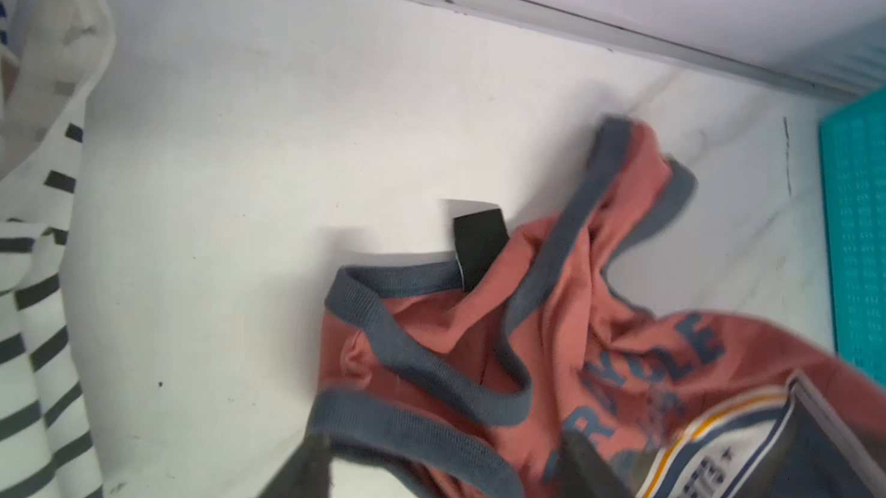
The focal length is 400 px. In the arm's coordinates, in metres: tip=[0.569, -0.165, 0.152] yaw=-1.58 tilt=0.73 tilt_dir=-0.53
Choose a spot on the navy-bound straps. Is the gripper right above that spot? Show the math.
Navy-bound straps: at (432, 363)
Going straight down, the gripper lands at: (369, 379)
Gap right in the image ≈ 0.029 m
Gap up in the image ≈ 0.005 m
Image right, in the arm's axes = (cos(yaw), sin(yaw)) = (cos(-1.58), sin(-1.58)) = (-0.009, -1.000)
Image up, in the arm's axes = (-sin(yaw), cos(yaw)) = (1.000, -0.009)
Move = gap right × image right + gap up × image up = 0.029 × (-0.009, -1.000) + 0.005 × (1.000, -0.009) = (0.005, -0.029) m
New position = tip + move = (0.569, -0.165) + (0.005, -0.029) = (0.574, -0.194) m
Length of the move = √(0.005² + (-0.029)²) = 0.029 m
Lined up (within 0.02 m)? 0.029 ≥ 0.02, so no
